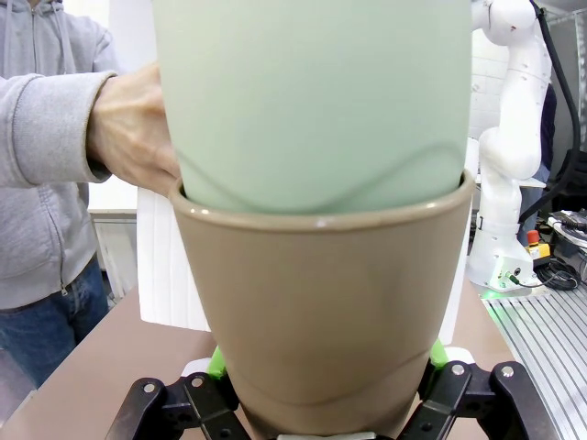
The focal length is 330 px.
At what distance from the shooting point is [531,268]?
0.741 metres

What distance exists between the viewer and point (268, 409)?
0.088 meters

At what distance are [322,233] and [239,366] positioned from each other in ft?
0.164

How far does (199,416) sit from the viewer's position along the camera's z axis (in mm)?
81

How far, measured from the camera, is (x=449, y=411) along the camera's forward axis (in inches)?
2.92

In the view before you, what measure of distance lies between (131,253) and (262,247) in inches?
84.39

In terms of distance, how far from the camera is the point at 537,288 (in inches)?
28.37

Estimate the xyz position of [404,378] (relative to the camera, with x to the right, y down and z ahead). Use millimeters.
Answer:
(31, 44, 85)

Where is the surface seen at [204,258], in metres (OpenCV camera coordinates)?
(-0.020, 0.007, 0.071)

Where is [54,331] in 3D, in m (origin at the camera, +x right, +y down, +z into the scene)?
(-0.493, 0.216, 0.529)

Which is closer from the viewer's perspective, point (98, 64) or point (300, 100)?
point (300, 100)

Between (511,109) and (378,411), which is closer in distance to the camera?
(378,411)

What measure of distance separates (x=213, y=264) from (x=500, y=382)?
87mm

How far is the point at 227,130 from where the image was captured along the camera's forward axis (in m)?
0.060

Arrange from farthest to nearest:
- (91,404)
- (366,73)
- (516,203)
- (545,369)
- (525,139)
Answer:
1. (516,203)
2. (525,139)
3. (545,369)
4. (91,404)
5. (366,73)

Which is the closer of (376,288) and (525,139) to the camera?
(376,288)

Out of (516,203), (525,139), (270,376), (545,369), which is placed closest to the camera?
(270,376)

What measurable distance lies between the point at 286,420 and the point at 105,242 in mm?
2229

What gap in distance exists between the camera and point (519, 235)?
83.4 cm

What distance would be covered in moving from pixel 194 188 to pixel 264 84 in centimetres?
2.8

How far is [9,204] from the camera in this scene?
39.1cm

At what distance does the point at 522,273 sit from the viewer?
72.9 cm

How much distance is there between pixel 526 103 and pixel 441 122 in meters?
0.748
